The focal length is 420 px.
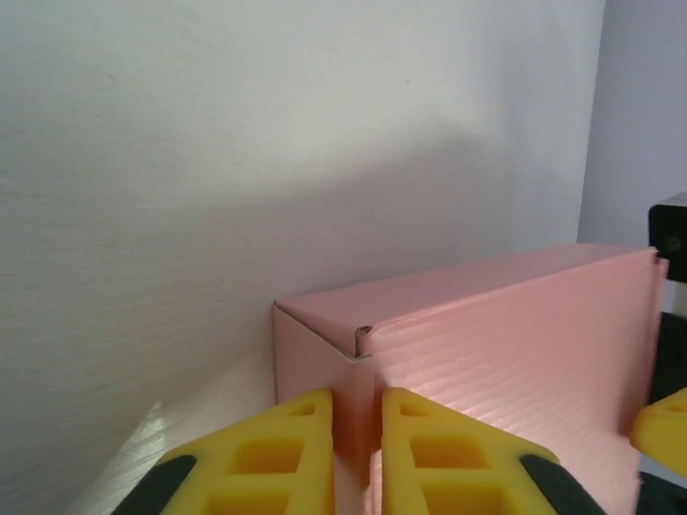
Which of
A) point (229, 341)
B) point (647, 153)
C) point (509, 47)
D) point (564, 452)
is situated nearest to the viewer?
point (229, 341)

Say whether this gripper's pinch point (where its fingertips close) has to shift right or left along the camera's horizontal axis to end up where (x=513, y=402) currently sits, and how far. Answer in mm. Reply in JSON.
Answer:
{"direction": "right", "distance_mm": 46}

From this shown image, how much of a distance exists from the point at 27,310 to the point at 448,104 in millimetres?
173

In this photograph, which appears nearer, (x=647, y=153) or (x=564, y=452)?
(x=564, y=452)

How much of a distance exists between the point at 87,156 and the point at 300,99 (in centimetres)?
5.7

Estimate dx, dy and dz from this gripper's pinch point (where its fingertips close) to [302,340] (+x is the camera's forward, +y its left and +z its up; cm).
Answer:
(0.2, 1.1, 1.6)

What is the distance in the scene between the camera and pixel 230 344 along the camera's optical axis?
0.102m

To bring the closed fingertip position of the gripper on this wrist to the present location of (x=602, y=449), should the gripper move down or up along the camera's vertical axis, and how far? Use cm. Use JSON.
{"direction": "down", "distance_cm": 3.9}

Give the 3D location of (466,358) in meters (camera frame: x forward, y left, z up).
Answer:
(0.100, -0.030, -0.024)

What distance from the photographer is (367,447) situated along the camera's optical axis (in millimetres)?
82

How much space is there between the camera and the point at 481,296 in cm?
10.0

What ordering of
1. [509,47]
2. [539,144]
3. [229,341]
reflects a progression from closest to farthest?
[229,341], [509,47], [539,144]

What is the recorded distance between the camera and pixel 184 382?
3.64 inches

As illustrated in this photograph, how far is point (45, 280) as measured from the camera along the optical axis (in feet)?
0.224

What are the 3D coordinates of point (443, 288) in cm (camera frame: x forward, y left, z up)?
(11.0, -2.7, -0.8)

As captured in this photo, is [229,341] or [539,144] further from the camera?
[539,144]

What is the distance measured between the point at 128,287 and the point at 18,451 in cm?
3.1

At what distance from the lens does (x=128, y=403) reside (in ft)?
0.271

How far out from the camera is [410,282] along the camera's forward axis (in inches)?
4.69

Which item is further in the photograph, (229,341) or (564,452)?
(564,452)

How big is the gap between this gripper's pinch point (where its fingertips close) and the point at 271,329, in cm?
3.2

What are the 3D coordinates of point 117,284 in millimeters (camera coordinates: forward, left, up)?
(78, 41, -5)

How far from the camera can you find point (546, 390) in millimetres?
125

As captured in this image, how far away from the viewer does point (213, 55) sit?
0.290 feet

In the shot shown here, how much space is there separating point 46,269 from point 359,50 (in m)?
0.105

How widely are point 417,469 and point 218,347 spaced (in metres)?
0.056
